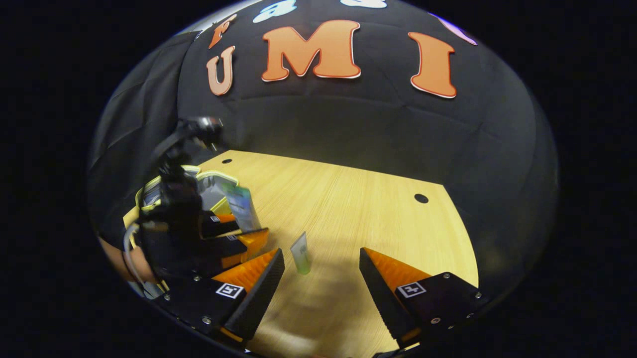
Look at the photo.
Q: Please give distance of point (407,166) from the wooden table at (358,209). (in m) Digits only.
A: 0.305
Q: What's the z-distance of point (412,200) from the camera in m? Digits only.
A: 0.453
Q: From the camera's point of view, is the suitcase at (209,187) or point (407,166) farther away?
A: point (407,166)
